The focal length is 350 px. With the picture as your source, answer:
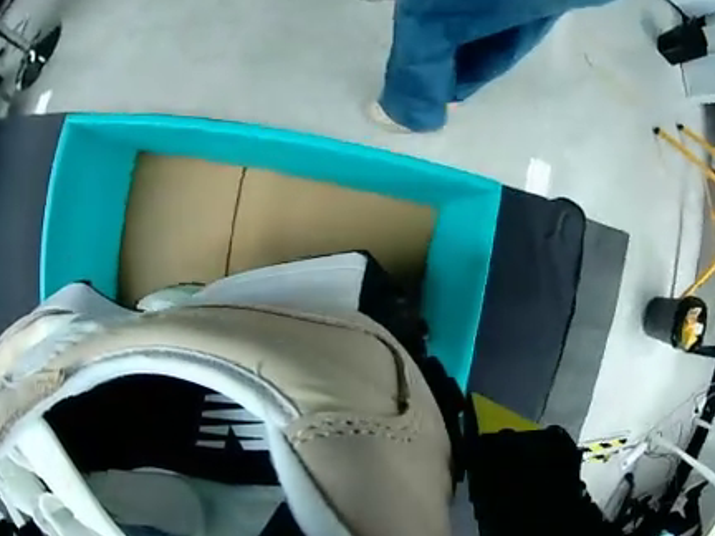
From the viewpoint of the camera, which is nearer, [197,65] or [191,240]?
[191,240]

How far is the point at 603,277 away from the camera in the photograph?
1.298ft

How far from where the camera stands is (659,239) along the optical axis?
1.24 m

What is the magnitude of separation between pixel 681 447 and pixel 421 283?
2708 mm

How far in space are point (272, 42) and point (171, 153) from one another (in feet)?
2.60

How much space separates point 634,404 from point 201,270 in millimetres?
2005

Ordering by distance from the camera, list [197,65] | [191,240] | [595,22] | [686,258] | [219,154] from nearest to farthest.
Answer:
[219,154]
[191,240]
[197,65]
[595,22]
[686,258]

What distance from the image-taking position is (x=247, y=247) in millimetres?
350

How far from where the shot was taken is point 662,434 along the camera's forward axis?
4.456 ft

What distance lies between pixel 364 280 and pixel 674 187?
6.606 ft

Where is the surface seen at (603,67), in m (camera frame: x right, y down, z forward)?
(1.100, -0.990, 1.141)

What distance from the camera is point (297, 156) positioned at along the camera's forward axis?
0.26 m

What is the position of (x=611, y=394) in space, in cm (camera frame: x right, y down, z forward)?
(120.5, 64.2, 128.4)

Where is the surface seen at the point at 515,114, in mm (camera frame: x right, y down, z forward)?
(578, -598, 1141)

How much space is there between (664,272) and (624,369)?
1.835ft

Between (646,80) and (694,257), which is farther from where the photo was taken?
(694,257)

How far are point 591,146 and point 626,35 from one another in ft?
2.78

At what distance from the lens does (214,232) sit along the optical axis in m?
0.34

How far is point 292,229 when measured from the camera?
1.154 feet

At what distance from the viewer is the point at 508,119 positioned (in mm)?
1142

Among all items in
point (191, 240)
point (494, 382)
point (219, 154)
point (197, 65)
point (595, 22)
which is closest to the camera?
point (219, 154)

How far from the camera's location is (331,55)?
2.918 ft

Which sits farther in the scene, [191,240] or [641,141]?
[641,141]
